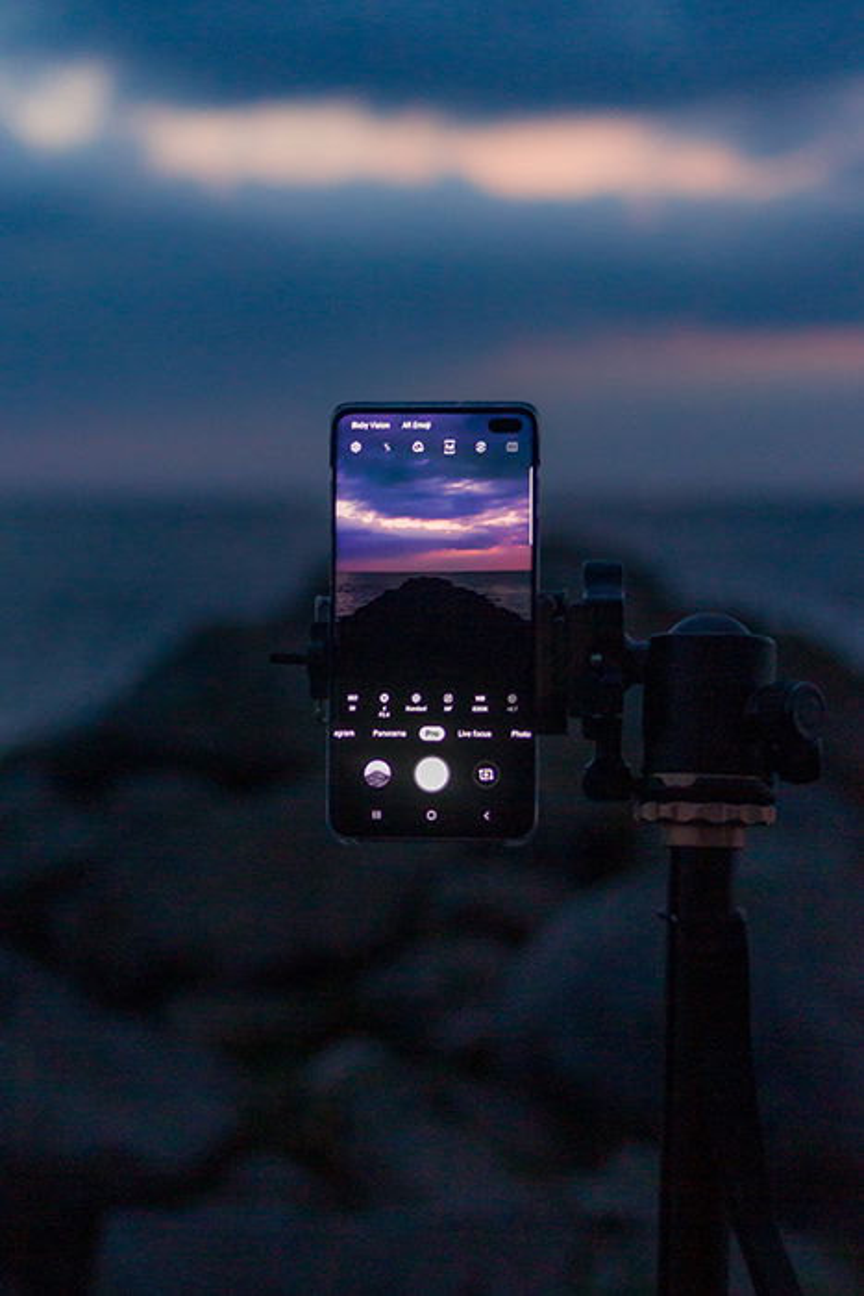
- Which is bigger, the tripod head at <681, 713> or the smartphone?
= smartphone
- What would you say the width of the smartphone is, in mm?
= 74
- I'm curious how wide the tripod head at <681, 713> is. Give it in mm.
= 75
- Checking: how far is the tripod head at <681, 713> from my camera right now, in mm?
= 935
